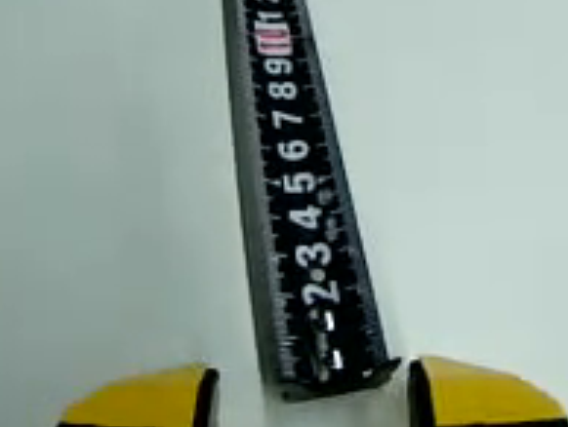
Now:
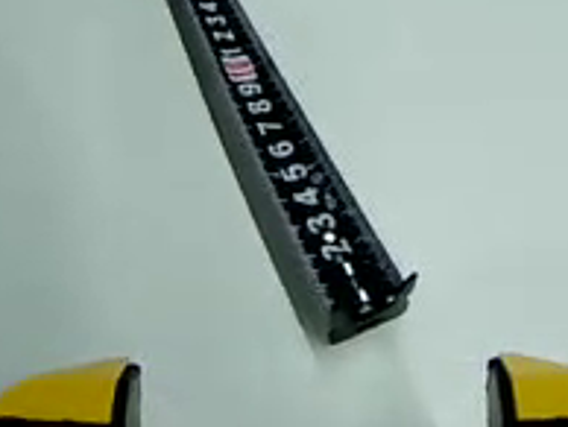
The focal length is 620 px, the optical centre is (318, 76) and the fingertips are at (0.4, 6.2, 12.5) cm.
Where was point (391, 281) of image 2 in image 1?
[374, 353]
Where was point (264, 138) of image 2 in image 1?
[277, 133]
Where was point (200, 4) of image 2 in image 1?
out of view
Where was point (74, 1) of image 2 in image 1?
out of view
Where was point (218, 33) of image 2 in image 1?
out of view
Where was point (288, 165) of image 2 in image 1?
[295, 172]
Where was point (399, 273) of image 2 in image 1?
[385, 348]
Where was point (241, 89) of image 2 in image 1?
[268, 64]
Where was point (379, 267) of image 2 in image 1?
[364, 331]
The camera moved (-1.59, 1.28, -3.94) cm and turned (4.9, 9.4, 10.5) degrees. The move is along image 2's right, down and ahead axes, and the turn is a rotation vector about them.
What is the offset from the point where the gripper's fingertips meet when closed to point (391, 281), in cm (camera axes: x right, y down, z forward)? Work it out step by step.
Same point in image 1: (374, 353)
Lens distortion: large, but it mostly cancels out here
Without the rotation = (374, 353) rotated by (-4.9, -9.4, -10.5) degrees = (329, 410)
Parallax in y = 410 - 281 = 129 px
Pixels from centre = 410 - 76 = 334 px
Depth = (focal length * move down - pixels from centre * move ahead) / parallax = (620 * 1.28 - 334 * (-3.94)) / 129 = (793.6 - (-1315.96)) / 129 = 2109.56 / 129 = 16.4 cm
Right of the camera ~ 2.0 cm
Down from the camera ~ 5.7 cm
From the fingertips = (right, down, depth) - fingertips = (2.0, 5.7, 16.4) - (0.4, 6.2, 12.5) = (1.6, -0.5, 3.9) cm
Is that point where the fingertips would close? no
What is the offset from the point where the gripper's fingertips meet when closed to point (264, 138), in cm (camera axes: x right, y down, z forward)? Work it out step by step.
Same point in image 1: (277, 133)
Lens distortion: small
Without the rotation = (277, 133) rotated by (-4.9, -9.4, -10.5) degrees = (189, 205)
Parallax in x = 189 - 264 = -75 px
Pixels from centre = 189 - 318 = -129 px
Depth = (focal length * move right - pixels from centre * move ahead) / parallax = (620 * (-1.59) - (-129) * (-3.94)) / (-75) = (-985.8 - 508.26) / (-75) = -1494.06 / (-75) = 19.9 cm
Right of the camera = (x - centre x) * depth / focal length = (264 - 318) * 19.9 / 620 = -1.7 cm
Down from the camera = (y - centre y) * depth / focal length = (138 - 76) * 19.9 / 620 = 2.0 cm
From the fingertips = (right, down, depth) - fingertips = (-1.7, 2.0, 19.9) - (0.4, 6.2, 12.5) = (-2.1, -4.2, 7.4) cm
Is that point where the fingertips would close? no
